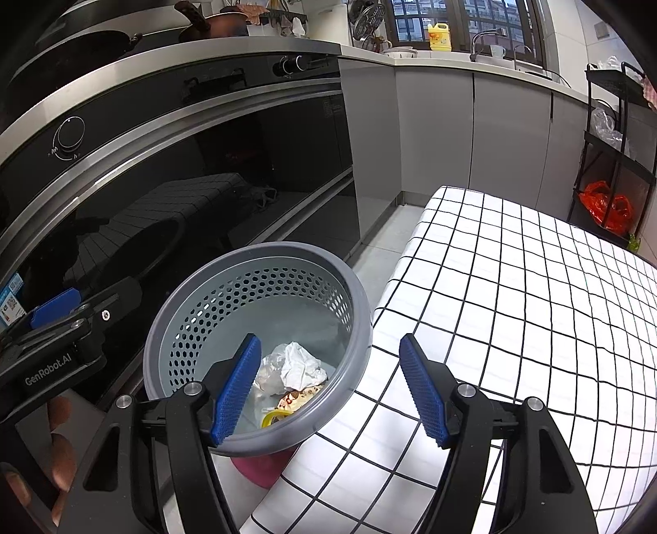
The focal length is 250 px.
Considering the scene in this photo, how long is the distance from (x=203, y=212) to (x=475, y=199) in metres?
0.48

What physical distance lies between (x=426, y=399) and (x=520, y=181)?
1.20 m

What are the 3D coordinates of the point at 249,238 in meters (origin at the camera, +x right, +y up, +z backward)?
(-0.160, 0.083, -0.486)

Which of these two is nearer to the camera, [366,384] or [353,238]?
[366,384]

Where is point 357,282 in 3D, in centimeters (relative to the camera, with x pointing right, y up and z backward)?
(2.8, -0.2, -25.6)

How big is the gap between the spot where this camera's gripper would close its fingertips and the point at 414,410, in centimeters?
10.7

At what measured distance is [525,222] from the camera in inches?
13.15

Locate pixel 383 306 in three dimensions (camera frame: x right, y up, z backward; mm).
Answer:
(57, -28, -261)

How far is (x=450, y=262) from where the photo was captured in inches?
11.67

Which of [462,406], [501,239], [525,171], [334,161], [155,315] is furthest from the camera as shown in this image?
[525,171]

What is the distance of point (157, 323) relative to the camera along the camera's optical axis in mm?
261

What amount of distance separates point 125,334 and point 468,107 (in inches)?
51.19

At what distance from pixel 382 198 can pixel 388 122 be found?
34.0cm

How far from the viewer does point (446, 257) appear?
0.30 m

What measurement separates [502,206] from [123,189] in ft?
2.00

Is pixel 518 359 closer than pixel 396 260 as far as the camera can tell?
Yes

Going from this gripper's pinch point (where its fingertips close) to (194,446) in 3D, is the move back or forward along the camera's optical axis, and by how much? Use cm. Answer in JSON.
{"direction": "back", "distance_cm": 8.1}

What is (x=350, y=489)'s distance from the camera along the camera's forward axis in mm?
137

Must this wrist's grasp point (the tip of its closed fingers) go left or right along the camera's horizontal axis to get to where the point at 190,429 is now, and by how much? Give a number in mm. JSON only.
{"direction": "left", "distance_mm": 40}

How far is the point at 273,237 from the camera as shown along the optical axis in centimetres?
54.4

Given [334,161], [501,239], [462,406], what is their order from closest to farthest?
[462,406]
[501,239]
[334,161]

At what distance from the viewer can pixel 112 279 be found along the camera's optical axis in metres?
0.27

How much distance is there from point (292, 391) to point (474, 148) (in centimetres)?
113.9

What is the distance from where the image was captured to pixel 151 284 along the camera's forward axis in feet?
1.07

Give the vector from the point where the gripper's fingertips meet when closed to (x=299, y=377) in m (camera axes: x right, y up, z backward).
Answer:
(-0.049, -0.116, -0.245)

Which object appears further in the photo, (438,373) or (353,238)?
(353,238)

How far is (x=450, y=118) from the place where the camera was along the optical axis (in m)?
0.84
